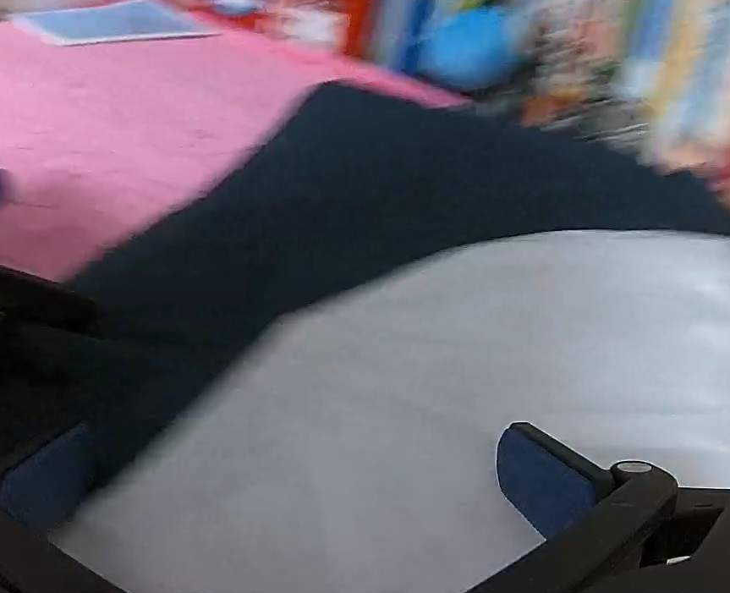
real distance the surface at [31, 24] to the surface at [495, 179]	54.4 cm
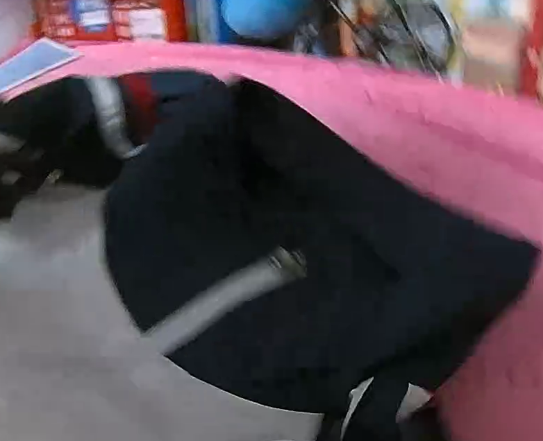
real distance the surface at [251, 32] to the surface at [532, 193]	29.0 cm
